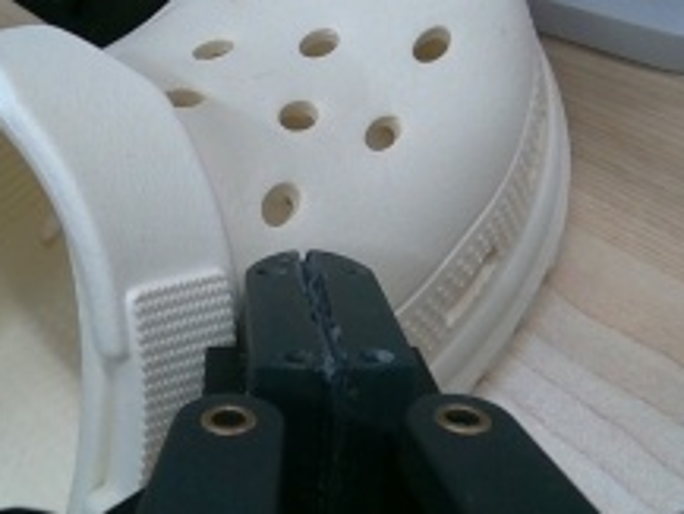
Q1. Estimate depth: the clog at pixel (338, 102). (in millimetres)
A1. about 117 mm

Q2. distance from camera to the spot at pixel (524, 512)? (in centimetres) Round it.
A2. about 6 cm

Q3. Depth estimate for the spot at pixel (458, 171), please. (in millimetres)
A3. about 117 mm

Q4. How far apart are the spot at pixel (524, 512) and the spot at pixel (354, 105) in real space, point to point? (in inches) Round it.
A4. about 3 in

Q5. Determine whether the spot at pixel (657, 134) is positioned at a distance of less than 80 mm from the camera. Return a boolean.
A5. false

